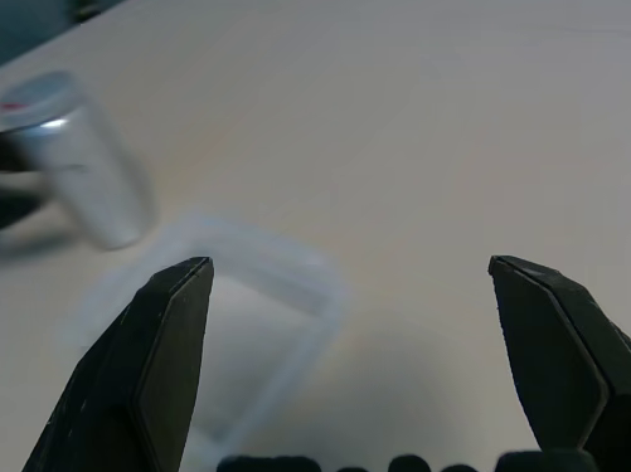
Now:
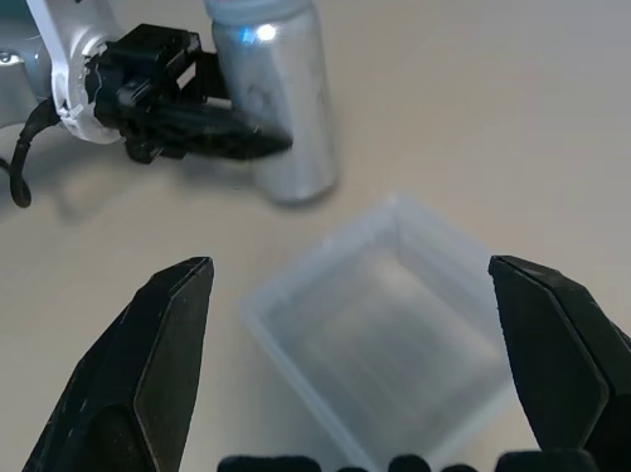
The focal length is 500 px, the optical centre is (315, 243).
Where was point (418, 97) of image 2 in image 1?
[221, 135]
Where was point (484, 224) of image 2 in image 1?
[284, 221]
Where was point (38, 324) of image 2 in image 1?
out of view
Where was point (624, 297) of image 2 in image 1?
[398, 246]
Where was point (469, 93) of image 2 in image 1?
[263, 123]
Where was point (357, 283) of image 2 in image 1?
hidden
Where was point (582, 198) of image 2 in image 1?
[359, 181]
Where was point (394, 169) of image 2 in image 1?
[205, 196]
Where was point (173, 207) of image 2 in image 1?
out of view
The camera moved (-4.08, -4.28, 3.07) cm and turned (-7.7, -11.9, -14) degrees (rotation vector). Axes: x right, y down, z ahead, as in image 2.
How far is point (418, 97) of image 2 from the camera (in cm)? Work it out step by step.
In image 1: (221, 135)
Lens distortion: small
With the camera's turn undone = (221, 135) rotated by (7.7, 11.9, 14) degrees = (361, 57)
Shift in x = 361 - 418 = -57 px
Pixels from centre = 361 - 315 = 46 px
Depth = (focal length × move right - pixels from centre × move ahead) / shift = (500 × (-4.08) - 46 × 3.07) / (-57) = (-2040 - 141.22) / (-57) = -2181.22 / (-57) = 38.3 cm
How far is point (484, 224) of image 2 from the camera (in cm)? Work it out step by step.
In image 1: (284, 221)
Lens distortion: small
With the camera's turn undone = (284, 221) rotated by (7.7, 11.9, 14) degrees = (403, 159)
Shift in x = 403 - 484 = -81 px
Pixels from centre = 403 - 315 = 88 px
Depth = (focal length × move right - pixels from centre × move ahead) / shift = (500 × (-4.08) - 88 × 3.07) / (-81) = (-2040 - 270.16) / (-81) = -2310.16 / (-81) = 28.5 cm
